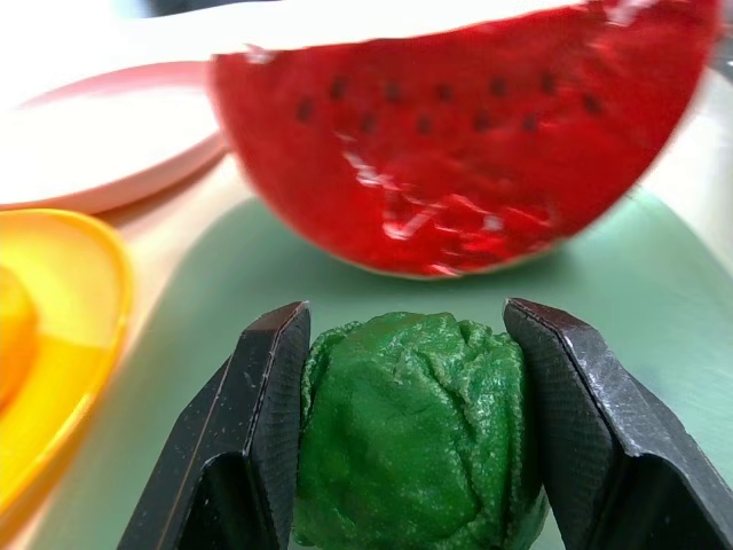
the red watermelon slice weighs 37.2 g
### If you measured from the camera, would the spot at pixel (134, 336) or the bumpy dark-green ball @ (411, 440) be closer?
bumpy dark-green ball @ (411, 440)

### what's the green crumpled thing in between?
the two black gripper fingers

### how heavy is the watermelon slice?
37.2 g

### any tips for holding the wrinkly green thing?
grip it gently from both sides so it doesn't get squashed or slip out.

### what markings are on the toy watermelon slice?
small dark seed-like spots

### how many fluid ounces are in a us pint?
there are 16 us fluid ounces in a us pint.

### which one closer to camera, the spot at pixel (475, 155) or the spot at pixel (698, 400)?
spot at pixel (698, 400)

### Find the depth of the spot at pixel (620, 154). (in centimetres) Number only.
14.0

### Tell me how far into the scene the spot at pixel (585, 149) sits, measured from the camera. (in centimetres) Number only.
14.3

